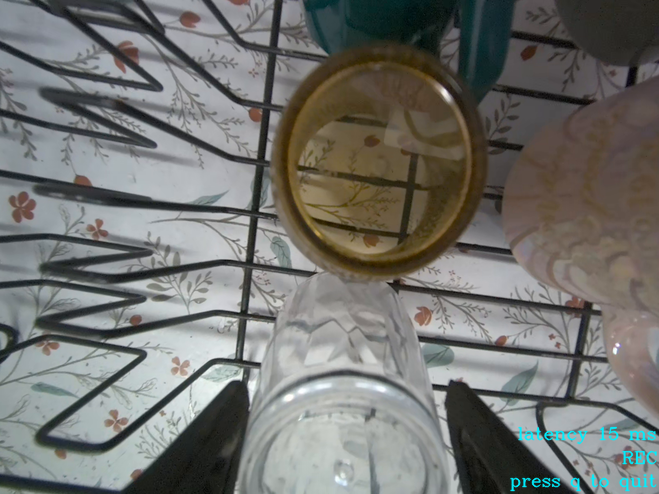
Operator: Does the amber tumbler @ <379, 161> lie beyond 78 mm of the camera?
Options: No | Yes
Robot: Yes
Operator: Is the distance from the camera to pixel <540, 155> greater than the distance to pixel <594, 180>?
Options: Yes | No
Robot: Yes
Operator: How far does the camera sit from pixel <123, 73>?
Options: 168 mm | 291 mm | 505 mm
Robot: 168 mm
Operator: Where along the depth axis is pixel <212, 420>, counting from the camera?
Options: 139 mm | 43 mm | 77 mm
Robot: 77 mm
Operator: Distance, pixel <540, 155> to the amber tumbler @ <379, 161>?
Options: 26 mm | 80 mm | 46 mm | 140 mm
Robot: 80 mm
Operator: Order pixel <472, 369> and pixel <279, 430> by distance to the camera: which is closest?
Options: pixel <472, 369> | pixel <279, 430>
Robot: pixel <279, 430>
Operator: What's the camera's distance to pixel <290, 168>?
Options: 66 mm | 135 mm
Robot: 66 mm
